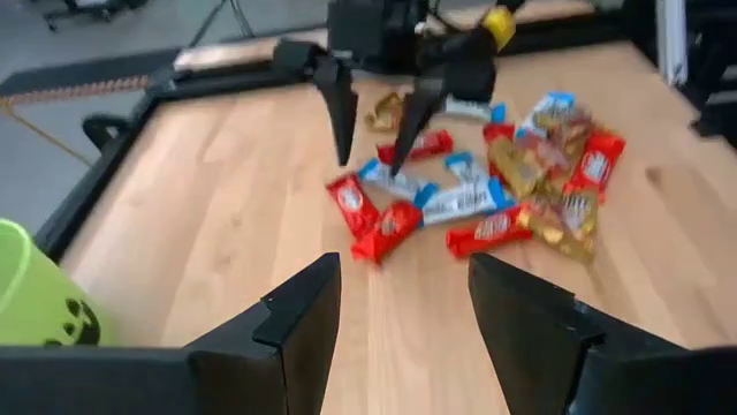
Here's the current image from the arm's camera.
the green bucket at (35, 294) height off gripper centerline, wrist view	8.8 cm down
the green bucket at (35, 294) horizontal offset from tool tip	24.6 cm to the left
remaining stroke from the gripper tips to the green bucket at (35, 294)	12.6 cm
